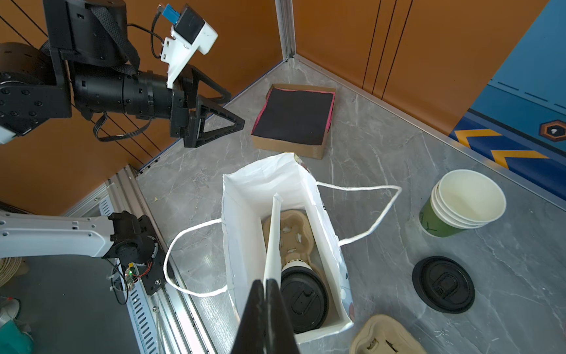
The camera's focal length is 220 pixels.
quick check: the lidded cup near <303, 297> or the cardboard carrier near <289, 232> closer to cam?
lidded cup
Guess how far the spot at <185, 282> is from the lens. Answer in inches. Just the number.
20.4
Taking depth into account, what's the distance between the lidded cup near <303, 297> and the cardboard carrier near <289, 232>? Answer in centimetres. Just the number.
20.0
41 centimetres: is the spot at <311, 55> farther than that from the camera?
Yes.
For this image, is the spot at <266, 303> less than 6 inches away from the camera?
Yes.
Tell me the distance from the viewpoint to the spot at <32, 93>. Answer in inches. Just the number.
7.7
